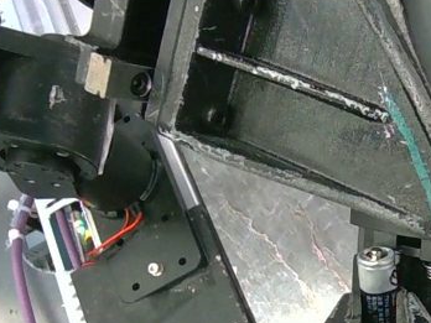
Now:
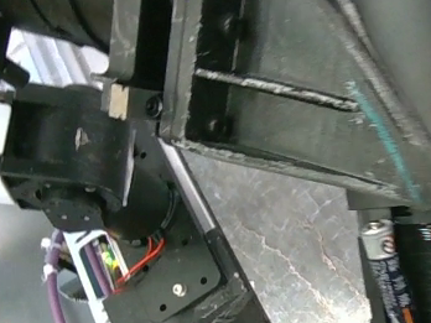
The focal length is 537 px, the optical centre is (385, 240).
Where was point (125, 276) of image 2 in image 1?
[98, 249]
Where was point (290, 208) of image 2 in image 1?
[281, 191]
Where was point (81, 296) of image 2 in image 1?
[48, 265]
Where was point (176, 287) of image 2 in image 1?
[152, 266]
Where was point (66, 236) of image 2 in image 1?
[35, 200]
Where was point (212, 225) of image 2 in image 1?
[196, 202]
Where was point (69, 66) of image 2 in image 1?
[52, 11]
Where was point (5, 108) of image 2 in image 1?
out of view
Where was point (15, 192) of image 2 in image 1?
out of view
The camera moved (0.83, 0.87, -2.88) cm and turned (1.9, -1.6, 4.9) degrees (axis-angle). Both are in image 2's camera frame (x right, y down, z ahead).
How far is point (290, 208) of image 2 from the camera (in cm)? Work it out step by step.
Same point in image 1: (281, 191)
Lens distortion: small
Corrected for the turn = (281, 191) rotated by (-1.9, 1.6, -4.9) degrees = (294, 217)
Parallax in y = 217 - 208 = 9 px, too small to triangulate
Estimated depth ≈ 44.8 cm
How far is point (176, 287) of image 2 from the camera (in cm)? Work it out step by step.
Same point in image 1: (152, 266)
Lens distortion: small
Corrected for the turn = (152, 266) rotated by (-1.9, 1.6, -4.9) degrees = (173, 302)
Parallax in y = 302 - 287 = 15 px
Pixels from centre = 302 - 240 = 62 px
Depth = (focal length · move down - pixels from centre · move ahead) / parallax = (537 · 0.87 - 62 · (-2.88)) / 15 = (467.19 - (-178.56)) / 15 = 645.75 / 15 = 43.0 cm
